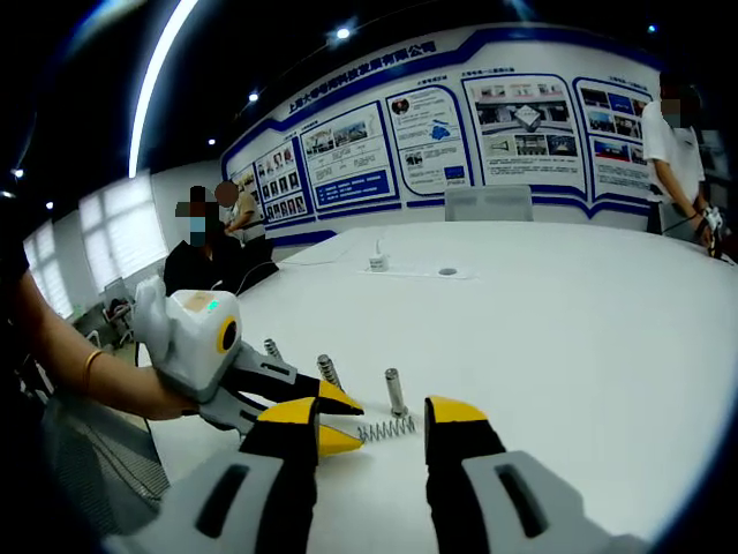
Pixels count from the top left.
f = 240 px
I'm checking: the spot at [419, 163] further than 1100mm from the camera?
yes
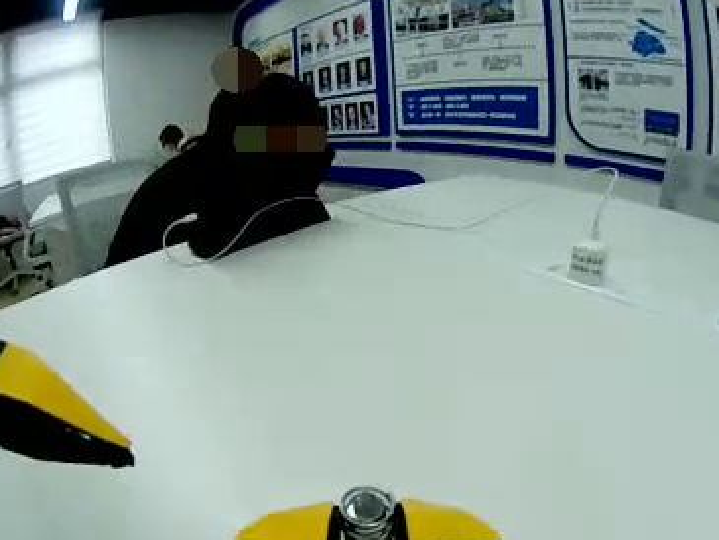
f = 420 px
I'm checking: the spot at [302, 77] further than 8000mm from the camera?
no
